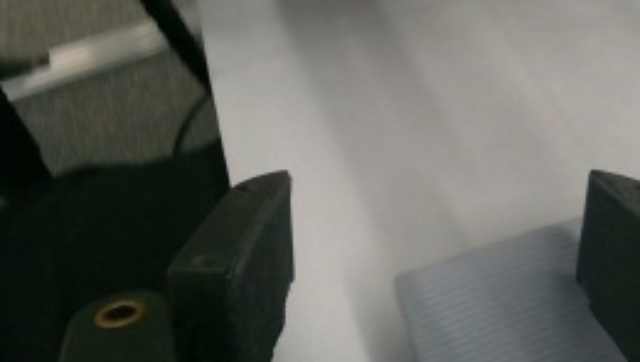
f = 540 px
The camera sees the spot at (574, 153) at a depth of 6.2 inches.
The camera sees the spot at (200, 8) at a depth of 8.8 inches.
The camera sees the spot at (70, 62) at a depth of 48.6 inches.
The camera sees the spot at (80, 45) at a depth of 49.4 inches.
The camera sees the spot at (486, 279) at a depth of 5.3 inches.
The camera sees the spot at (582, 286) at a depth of 4.1 inches.
